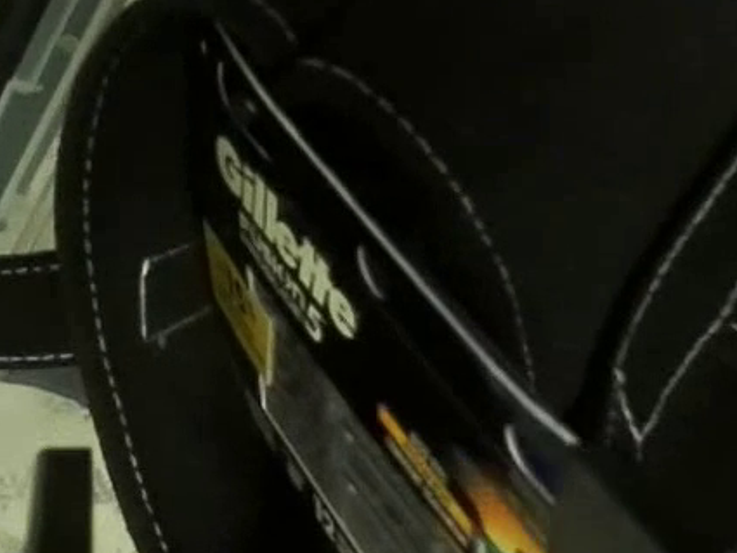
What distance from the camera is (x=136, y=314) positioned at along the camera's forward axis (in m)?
0.31

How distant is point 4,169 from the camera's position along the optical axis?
1.112 feet

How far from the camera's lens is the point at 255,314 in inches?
12.27

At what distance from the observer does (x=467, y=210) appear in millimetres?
286

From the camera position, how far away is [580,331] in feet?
1.07

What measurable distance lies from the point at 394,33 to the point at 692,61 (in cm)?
12.7

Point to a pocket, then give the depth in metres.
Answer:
(110, 389), 0.307 metres

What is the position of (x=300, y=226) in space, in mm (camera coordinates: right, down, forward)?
(-14, -10, 258)

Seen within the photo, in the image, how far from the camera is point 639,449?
13.25 inches

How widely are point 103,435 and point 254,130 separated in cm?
9.1

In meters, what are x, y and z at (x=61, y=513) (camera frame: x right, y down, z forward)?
(-0.034, 0.027, 0.138)

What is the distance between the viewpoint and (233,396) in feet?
1.12

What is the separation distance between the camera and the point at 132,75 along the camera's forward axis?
11.04 inches
